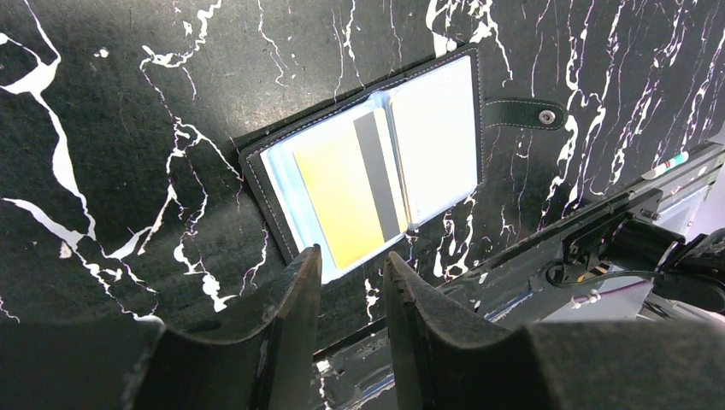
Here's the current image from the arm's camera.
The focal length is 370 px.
* **side offset from the gripper to the card holder at pixel column 368, row 166:** right: 0.4 inches
* **the card holder at pixel column 368, row 166 ahead of fingertips along the approach axis:** 2.6 inches
